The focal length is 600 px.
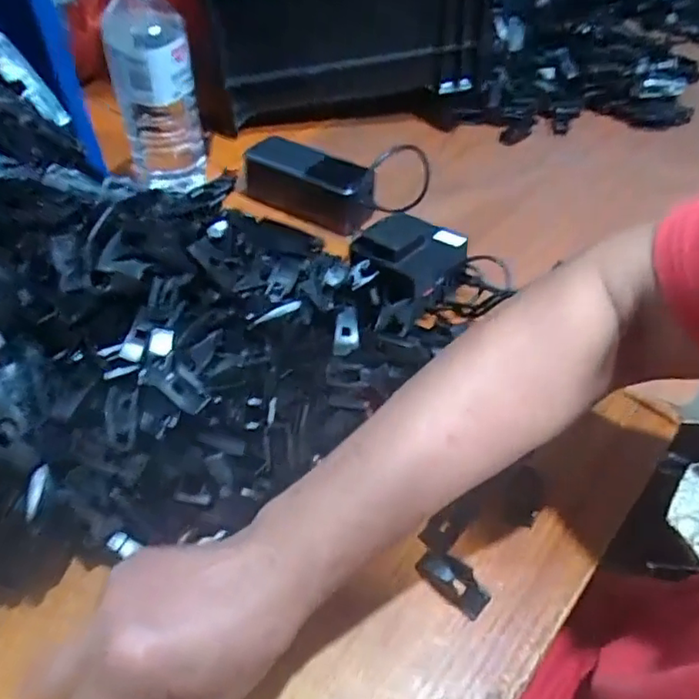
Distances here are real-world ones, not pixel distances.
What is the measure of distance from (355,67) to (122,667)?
26.14 inches

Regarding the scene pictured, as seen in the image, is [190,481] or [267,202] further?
[267,202]

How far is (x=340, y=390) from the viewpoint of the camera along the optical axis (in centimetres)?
42.4

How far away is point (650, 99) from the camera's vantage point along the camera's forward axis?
0.79 meters

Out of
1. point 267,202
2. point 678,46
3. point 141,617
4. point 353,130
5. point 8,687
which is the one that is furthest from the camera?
point 678,46

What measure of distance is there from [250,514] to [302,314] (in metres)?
0.14

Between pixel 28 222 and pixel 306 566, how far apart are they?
0.966ft

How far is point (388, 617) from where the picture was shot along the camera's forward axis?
34.0cm

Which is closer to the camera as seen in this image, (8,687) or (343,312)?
(8,687)

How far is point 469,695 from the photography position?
0.31m

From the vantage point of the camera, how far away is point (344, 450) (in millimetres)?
305

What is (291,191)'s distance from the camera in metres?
0.59

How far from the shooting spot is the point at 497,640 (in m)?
0.33

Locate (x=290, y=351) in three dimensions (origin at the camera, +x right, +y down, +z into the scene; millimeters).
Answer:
(-41, 1, 421)

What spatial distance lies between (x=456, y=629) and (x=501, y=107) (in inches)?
25.76

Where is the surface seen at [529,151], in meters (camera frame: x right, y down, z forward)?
(0.221, -0.244, 0.736)

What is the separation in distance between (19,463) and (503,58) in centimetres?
74.5

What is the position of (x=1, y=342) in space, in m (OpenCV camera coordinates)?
(-0.207, -0.004, 0.356)

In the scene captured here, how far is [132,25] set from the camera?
1.724 feet

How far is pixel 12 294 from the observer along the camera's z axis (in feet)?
1.20

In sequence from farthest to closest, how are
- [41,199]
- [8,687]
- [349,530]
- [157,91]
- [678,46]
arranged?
[678,46] → [157,91] → [41,199] → [8,687] → [349,530]

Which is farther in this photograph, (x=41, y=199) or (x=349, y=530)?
(x=41, y=199)

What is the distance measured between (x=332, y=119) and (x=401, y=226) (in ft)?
1.03
